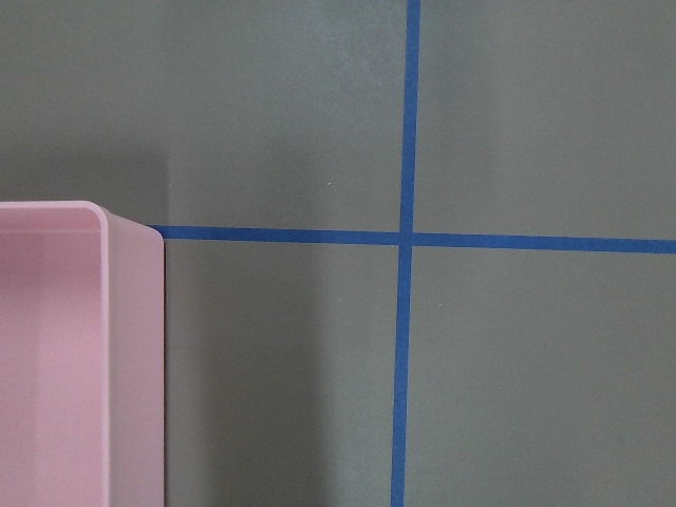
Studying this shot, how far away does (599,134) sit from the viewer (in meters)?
0.370

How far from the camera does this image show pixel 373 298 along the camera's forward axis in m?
0.377

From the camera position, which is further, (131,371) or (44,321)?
(44,321)

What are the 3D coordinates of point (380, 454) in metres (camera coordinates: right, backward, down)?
(0.032, -0.375, 0.156)

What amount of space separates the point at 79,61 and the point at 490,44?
32.4 centimetres

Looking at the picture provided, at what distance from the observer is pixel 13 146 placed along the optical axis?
0.392 metres

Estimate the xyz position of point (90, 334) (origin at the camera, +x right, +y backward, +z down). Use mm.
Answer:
(-195, -383, 65)

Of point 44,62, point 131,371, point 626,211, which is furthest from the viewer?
point 44,62

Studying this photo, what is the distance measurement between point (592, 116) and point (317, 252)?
0.765 feet

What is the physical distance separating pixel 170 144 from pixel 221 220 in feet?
0.238

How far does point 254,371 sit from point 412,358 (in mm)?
123

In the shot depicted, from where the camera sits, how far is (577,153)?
370mm

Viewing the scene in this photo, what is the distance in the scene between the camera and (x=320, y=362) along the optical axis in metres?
0.378

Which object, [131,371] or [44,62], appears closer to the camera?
[131,371]

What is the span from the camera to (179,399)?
383 millimetres

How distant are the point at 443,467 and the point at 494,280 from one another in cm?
14.8

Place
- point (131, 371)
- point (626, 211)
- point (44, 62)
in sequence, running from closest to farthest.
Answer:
point (131, 371) → point (626, 211) → point (44, 62)

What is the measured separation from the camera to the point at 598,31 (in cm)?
37.1

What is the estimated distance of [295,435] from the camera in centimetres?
37.8

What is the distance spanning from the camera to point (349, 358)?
37.7 cm

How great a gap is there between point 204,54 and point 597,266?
34.5 centimetres

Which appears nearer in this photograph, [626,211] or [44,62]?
[626,211]

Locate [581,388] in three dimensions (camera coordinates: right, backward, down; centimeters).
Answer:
(18.3, -36.9, 10.3)
